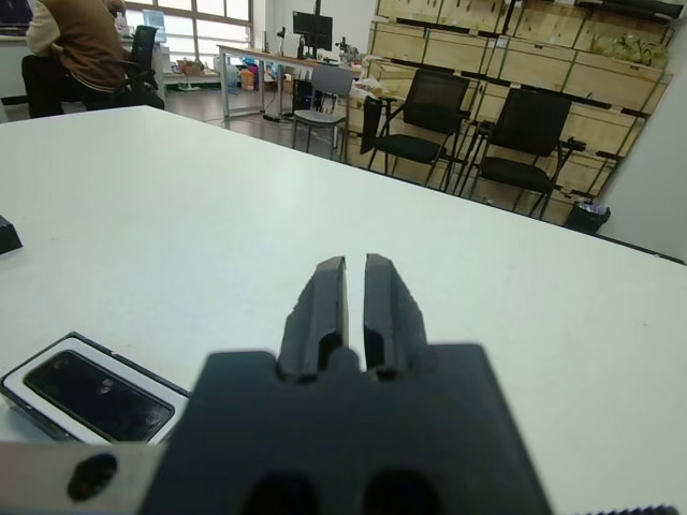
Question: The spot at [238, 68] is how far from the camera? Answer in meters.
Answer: 4.641 meters

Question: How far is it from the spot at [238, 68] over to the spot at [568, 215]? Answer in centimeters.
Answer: 475.1 centimeters

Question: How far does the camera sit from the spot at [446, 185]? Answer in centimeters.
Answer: 260.4 centimeters

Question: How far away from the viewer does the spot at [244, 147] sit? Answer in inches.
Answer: 26.4 inches

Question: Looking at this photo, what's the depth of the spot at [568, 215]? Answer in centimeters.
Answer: 243.7 centimeters

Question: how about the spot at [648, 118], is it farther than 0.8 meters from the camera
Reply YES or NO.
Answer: YES

